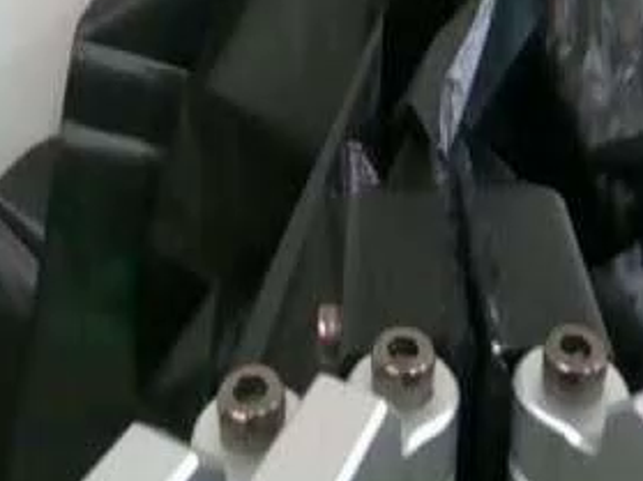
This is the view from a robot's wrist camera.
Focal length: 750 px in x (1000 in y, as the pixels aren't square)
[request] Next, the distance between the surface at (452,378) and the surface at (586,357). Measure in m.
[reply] 0.016 m
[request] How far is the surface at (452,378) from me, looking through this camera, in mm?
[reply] 92 mm
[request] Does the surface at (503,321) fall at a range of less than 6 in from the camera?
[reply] yep
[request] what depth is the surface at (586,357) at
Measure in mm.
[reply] 89 mm
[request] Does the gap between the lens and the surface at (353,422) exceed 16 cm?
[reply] nope
